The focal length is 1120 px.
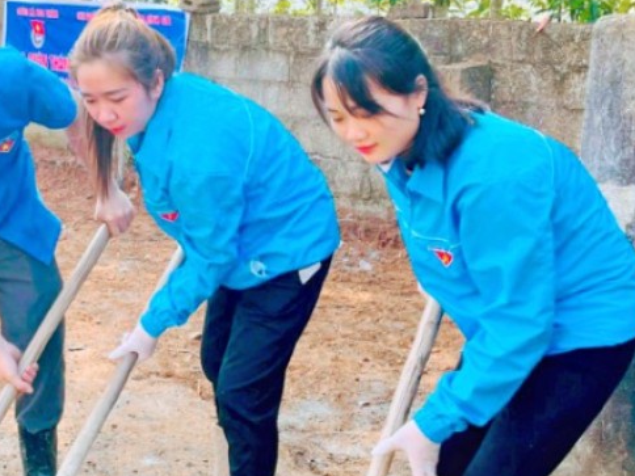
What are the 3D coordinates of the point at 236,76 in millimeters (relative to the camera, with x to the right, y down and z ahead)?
(-567, -1123, 7883)

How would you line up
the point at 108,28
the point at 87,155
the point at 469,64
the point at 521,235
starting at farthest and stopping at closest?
the point at 469,64
the point at 87,155
the point at 108,28
the point at 521,235

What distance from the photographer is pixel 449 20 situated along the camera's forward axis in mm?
6671

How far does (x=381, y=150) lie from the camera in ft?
7.60

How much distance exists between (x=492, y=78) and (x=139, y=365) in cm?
276

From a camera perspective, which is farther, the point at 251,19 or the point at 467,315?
the point at 251,19

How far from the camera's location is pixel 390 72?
7.27 ft

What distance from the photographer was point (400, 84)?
7.32ft

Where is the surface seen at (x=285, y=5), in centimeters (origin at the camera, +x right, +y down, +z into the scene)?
(-37, -260, 1278)

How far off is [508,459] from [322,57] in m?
0.92

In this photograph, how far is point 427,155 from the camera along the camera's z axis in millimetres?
2290

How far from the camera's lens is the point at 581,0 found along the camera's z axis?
7200 mm

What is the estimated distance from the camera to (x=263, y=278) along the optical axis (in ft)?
9.25

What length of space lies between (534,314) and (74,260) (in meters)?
5.15

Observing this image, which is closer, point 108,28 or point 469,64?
point 108,28

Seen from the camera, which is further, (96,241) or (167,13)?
(167,13)

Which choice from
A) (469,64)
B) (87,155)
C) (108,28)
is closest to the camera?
(108,28)

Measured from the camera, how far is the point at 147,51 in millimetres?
2666

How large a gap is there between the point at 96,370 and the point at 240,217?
2.45m

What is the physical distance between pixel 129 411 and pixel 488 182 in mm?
2648

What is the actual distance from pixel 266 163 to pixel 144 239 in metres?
4.86

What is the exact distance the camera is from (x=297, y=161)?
2.86 m

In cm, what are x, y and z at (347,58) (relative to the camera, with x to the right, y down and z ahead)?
(5, -35, 222)
